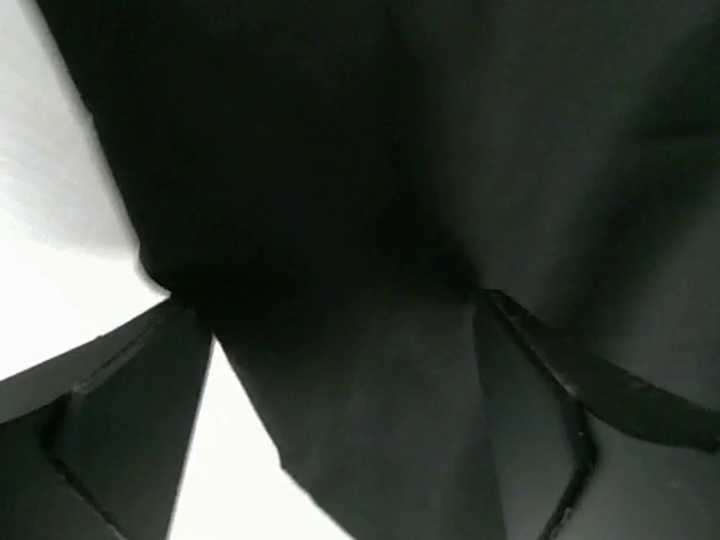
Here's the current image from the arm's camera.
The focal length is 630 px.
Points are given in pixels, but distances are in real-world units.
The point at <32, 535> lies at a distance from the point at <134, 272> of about 0.098 metres.
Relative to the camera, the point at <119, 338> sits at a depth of 0.109 metres.
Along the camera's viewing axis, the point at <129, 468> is 0.101 metres out.
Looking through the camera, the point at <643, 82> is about 0.143 metres away.
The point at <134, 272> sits 0.165 metres from the camera.
